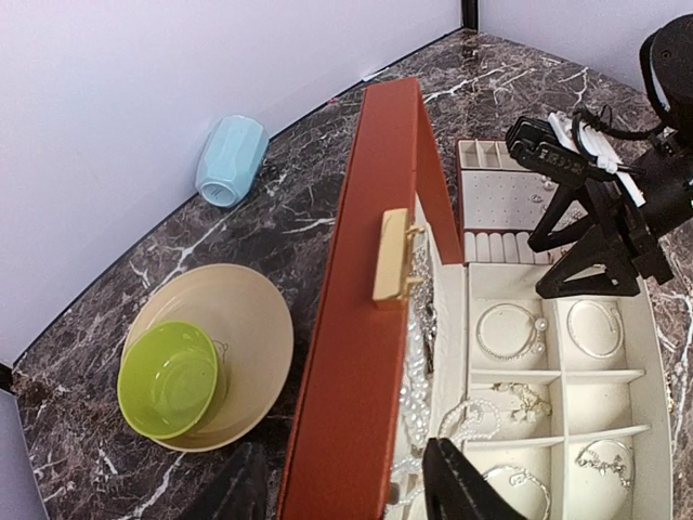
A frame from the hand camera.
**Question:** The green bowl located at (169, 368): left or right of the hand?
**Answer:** In this image, the green bowl sits on the gripper's left.

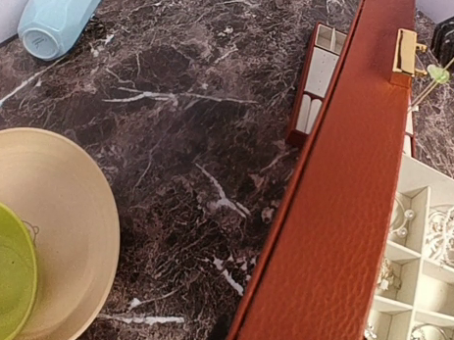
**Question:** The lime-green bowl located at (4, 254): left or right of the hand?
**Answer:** In this image, the lime-green bowl sits on the gripper's left.

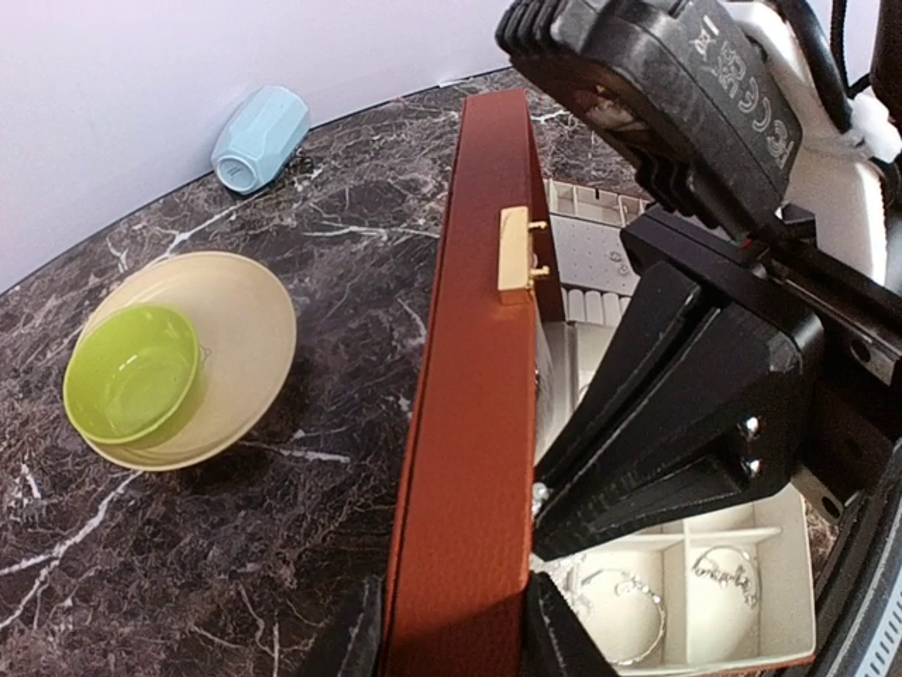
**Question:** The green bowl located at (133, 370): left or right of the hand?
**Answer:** In this image, the green bowl sits on the gripper's left.

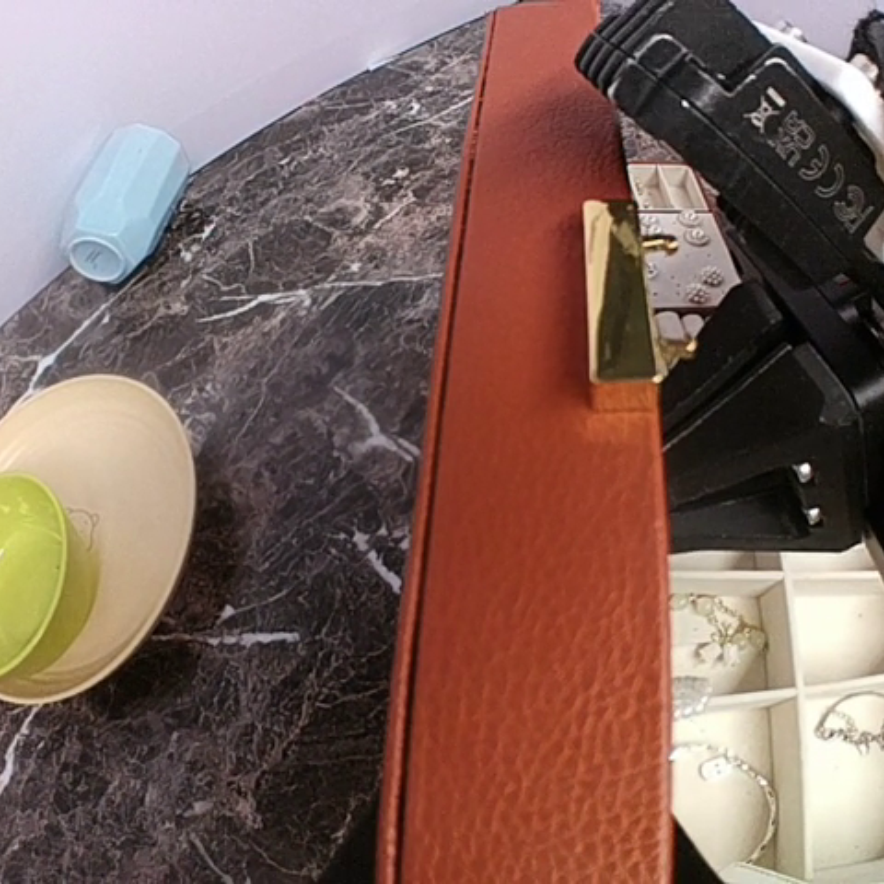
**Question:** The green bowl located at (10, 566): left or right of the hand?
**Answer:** In this image, the green bowl sits on the gripper's left.

